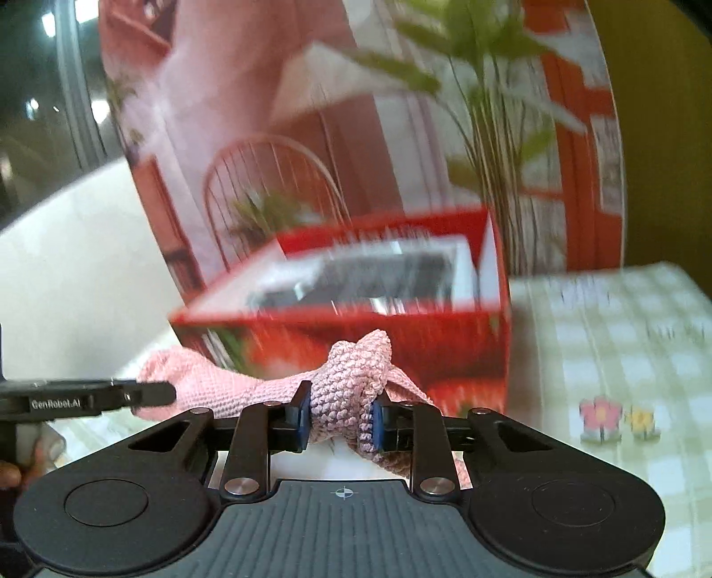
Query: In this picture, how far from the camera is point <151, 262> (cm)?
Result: 112.8 cm
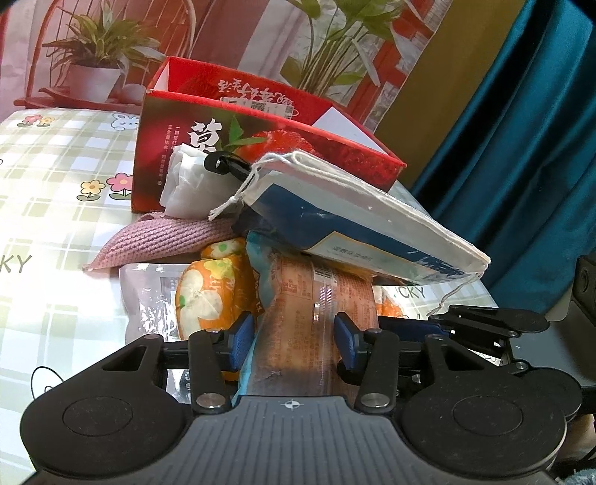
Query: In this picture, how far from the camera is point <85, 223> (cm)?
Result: 20.6 cm
